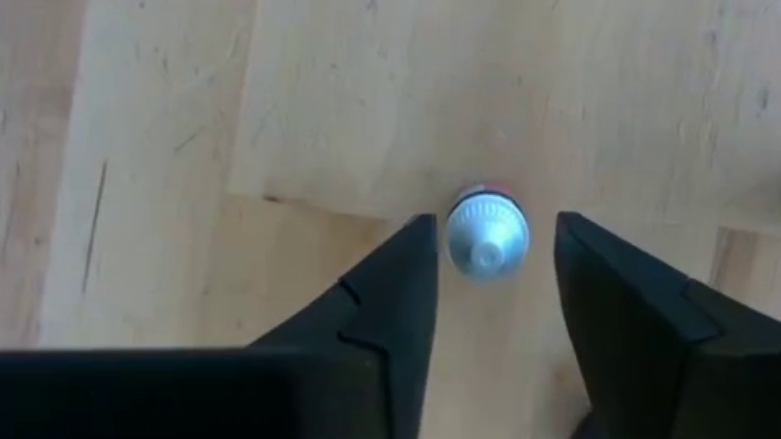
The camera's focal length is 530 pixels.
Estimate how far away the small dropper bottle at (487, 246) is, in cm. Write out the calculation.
Actual size ≈ 2.0 cm
Opposite edges: (487, 187), (487, 279)
Size in pixels = 279 - 187 = 92 px
Depth = focal length * actual size / size in pixels = 530 * 2.0 / 92 = 11.5 cm
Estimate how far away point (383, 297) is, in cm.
7.0
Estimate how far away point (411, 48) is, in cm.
13.8
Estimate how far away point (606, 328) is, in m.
0.080
